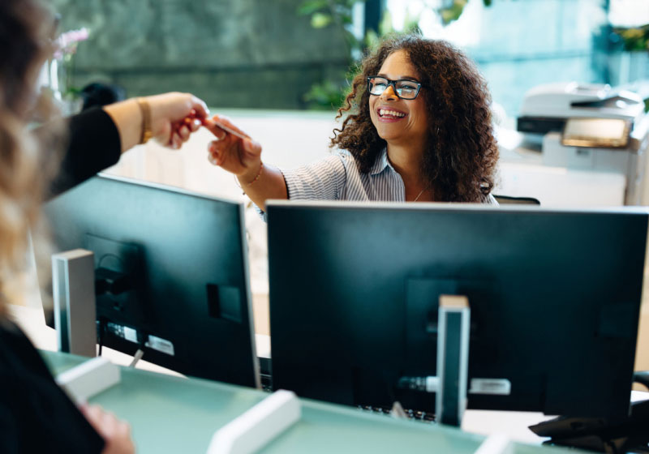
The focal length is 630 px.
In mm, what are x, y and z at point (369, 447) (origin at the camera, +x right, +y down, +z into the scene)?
(71, 350, 993)

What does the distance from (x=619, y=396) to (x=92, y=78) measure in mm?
4633

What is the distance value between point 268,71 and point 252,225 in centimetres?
160

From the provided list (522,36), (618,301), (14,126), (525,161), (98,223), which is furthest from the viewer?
(522,36)

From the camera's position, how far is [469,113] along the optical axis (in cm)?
190

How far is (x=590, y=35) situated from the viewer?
11.9ft

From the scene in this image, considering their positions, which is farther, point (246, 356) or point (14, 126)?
point (246, 356)

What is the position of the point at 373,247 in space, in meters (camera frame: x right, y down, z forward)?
(0.08, 0.03, 1.04)

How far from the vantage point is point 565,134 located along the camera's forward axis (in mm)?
2660

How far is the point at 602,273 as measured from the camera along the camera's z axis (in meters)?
1.01

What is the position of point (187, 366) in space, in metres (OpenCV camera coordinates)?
(-0.27, 0.28, 1.23)

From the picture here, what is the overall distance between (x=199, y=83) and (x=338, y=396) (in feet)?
13.0

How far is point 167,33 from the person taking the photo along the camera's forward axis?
4.62 m

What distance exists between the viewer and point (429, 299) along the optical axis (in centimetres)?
104

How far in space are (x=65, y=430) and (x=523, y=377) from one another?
74 centimetres

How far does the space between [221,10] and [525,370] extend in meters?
4.01

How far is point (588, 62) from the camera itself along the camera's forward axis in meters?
3.70

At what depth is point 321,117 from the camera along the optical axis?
3.72m

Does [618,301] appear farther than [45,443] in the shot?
Yes

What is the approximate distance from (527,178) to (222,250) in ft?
6.57

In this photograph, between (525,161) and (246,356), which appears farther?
(525,161)

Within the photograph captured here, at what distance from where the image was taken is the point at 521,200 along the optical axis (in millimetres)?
1822

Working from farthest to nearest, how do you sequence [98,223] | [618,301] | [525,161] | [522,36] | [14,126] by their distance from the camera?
[522,36] → [525,161] → [98,223] → [618,301] → [14,126]
